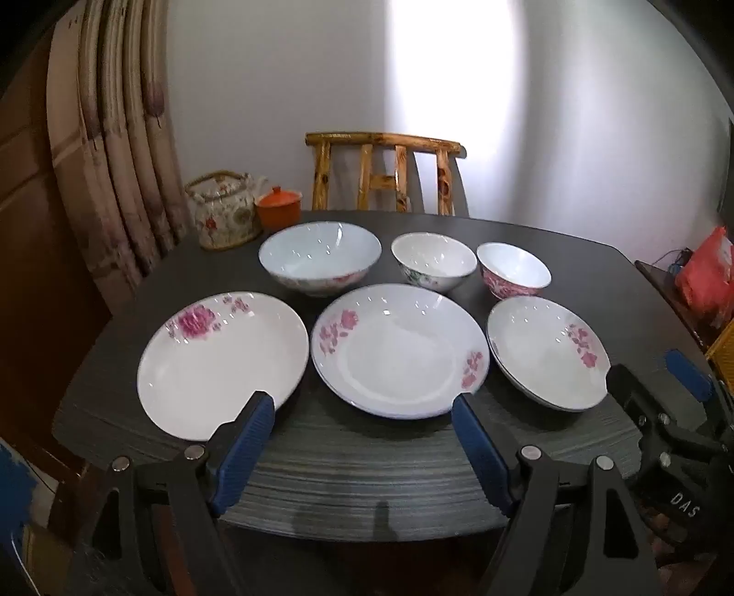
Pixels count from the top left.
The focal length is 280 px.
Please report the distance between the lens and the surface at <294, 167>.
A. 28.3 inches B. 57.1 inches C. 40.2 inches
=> A.
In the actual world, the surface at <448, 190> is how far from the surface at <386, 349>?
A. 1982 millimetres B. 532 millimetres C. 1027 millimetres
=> B.
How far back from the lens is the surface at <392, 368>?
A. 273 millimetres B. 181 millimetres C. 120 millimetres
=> A.
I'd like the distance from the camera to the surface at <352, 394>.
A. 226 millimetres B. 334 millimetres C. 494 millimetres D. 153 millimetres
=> A.
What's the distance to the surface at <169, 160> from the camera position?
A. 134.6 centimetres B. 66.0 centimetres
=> B.
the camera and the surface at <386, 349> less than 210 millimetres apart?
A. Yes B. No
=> B.
